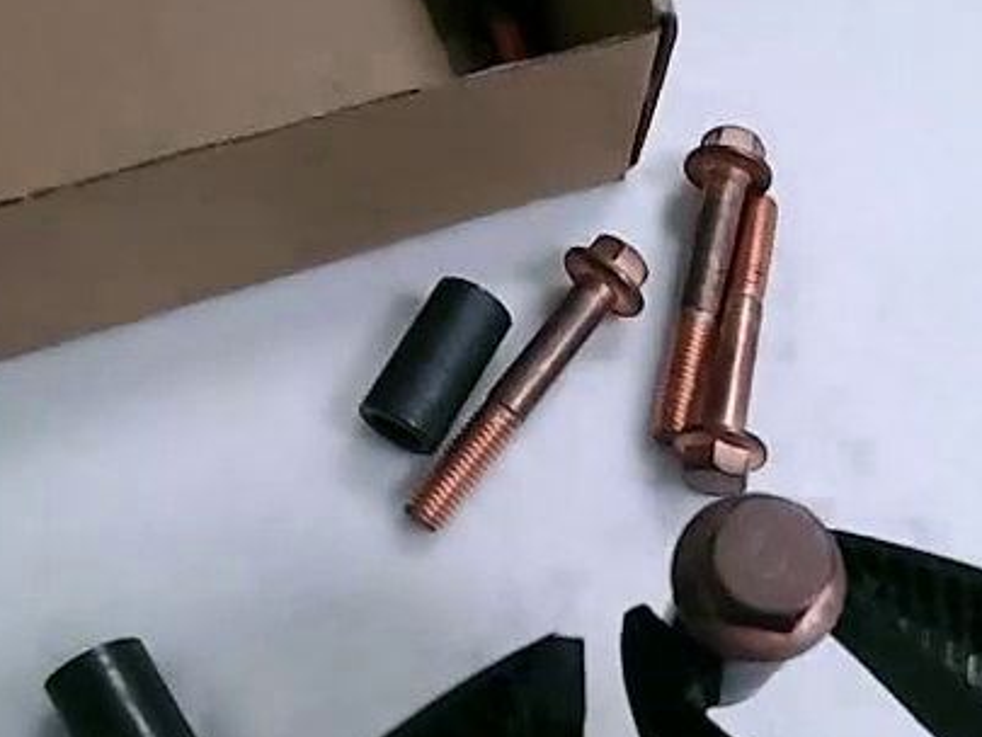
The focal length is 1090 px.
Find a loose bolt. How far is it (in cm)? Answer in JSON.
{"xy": [527, 379], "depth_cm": 22.9}
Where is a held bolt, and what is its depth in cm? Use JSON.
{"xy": [757, 575], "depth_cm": 12.2}
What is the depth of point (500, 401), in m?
0.23
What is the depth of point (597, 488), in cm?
23.7
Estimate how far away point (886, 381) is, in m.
0.26
